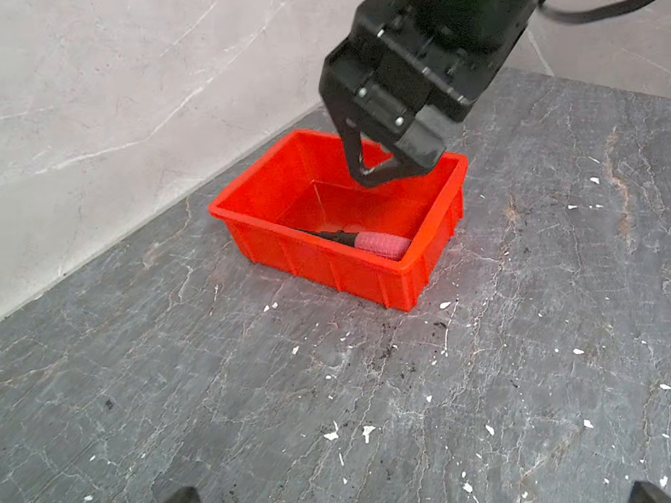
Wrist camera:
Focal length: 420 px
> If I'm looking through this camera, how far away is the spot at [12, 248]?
0.479 m
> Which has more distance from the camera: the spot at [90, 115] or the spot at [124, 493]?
the spot at [90, 115]
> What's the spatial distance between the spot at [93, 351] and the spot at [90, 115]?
0.229 m
